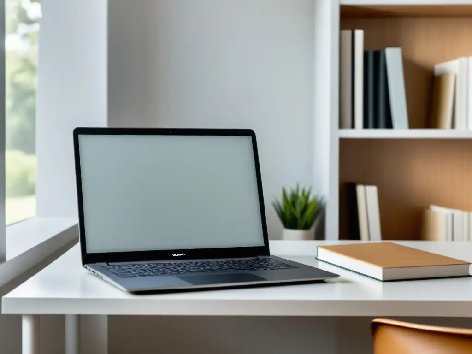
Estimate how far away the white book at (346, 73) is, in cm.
182.5
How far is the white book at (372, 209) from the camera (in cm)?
189.2
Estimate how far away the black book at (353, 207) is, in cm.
194.0
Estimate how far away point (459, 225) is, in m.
1.855
